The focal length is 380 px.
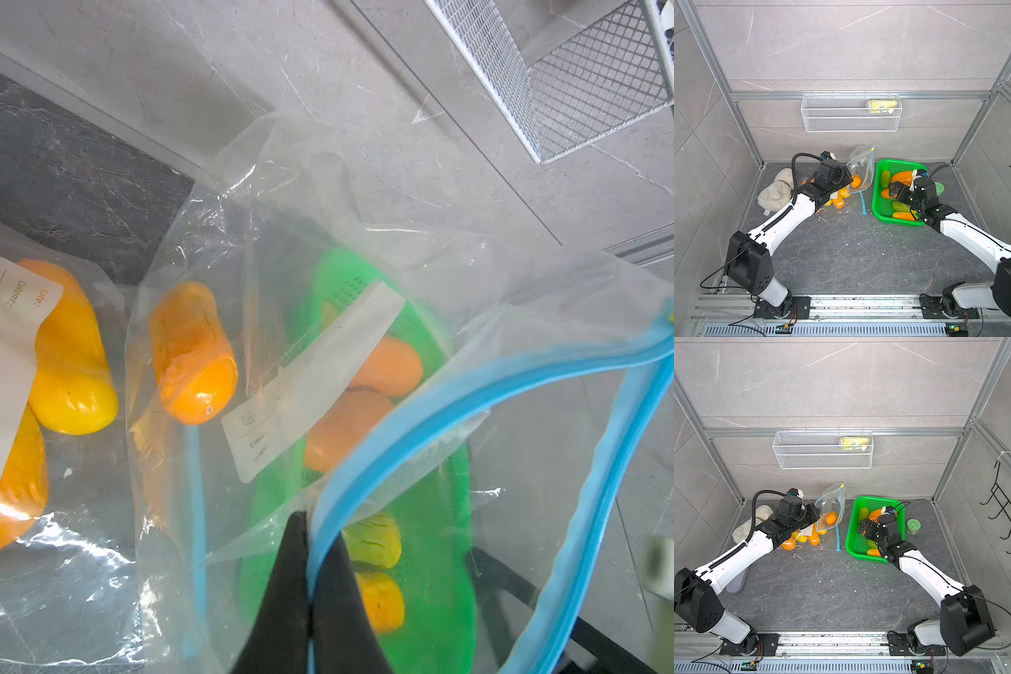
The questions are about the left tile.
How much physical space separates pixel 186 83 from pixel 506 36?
29.5cm

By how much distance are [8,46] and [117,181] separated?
0.137 metres

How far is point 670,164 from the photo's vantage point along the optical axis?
0.492 metres

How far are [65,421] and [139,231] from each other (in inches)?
7.30

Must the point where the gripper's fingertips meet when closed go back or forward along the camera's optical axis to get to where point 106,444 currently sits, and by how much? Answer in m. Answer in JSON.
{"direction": "forward", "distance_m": 0.183}

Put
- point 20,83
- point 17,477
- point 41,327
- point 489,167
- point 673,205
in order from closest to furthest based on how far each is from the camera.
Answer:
point 17,477
point 41,327
point 20,83
point 489,167
point 673,205

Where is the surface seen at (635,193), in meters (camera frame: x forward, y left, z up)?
(0.536, -0.404, 0.185)

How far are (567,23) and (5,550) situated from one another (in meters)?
0.563

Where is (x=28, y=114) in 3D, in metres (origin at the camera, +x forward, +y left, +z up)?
(0.303, 0.270, 0.181)

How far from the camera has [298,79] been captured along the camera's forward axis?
35.9 centimetres

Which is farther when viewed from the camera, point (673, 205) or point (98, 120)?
point (673, 205)

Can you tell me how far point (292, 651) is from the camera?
0.060m

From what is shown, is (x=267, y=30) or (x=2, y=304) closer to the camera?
(x=2, y=304)

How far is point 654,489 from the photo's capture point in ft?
1.945

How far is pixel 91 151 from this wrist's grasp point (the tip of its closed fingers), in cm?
39.0

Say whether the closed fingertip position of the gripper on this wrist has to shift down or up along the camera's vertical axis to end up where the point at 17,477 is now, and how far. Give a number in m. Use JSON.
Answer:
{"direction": "down", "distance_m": 0.024}

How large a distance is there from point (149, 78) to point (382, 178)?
0.907 ft

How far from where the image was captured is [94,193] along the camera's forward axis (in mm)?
327

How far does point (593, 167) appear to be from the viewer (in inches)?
19.35

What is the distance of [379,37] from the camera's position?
0.331 meters

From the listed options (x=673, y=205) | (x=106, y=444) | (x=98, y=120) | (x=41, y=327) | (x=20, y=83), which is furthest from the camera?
(x=673, y=205)

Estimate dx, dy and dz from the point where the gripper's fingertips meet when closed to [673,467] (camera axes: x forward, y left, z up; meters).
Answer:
(0.486, -0.486, -0.128)

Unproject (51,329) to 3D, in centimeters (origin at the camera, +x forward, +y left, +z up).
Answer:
(22.9, 18.4, 0.4)

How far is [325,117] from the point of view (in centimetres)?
39.7

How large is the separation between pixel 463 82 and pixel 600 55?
0.112m

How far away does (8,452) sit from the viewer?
7.32 inches

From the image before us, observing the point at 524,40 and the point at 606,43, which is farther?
the point at 524,40
